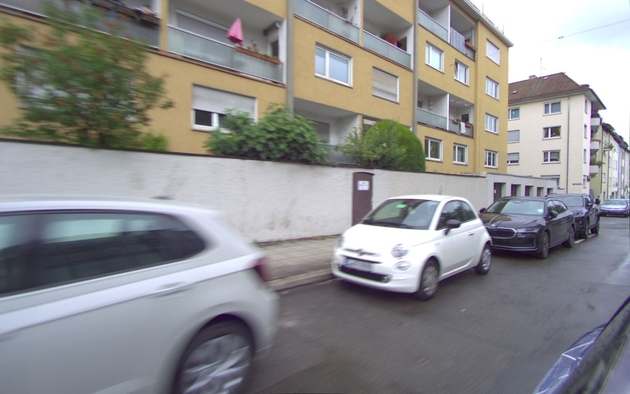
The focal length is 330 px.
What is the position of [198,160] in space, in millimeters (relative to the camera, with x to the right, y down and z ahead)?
(-2426, -689, 6999)

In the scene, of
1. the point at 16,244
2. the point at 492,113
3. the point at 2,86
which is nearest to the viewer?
the point at 16,244

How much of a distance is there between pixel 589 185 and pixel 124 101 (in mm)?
50635

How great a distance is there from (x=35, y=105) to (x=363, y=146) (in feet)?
26.9

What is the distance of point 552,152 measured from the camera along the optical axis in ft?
132

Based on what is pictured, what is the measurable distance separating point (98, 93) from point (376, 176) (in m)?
8.32

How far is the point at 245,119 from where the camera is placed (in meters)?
7.94

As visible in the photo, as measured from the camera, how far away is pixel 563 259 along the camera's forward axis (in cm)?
760

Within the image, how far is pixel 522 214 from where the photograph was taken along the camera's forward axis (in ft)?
26.8

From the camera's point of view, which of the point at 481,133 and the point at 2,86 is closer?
the point at 2,86

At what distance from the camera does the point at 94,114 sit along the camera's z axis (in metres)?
5.28

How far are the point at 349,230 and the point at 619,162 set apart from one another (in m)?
80.1

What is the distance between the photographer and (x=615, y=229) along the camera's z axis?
14926 millimetres

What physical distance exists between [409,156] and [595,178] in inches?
2074

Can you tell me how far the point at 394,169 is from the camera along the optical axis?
11.9 metres

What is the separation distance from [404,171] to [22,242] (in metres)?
11.4

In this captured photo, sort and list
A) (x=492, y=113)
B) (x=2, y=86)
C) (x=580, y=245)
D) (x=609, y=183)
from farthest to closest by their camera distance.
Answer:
(x=609, y=183)
(x=492, y=113)
(x=580, y=245)
(x=2, y=86)

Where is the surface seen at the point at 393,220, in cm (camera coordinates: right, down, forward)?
(134, 42, 530)

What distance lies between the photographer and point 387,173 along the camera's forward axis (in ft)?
38.3

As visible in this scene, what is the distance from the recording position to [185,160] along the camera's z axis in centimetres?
681

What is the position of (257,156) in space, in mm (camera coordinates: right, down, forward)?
(-1306, -852, 7925)

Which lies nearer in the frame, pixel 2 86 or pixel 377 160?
pixel 2 86
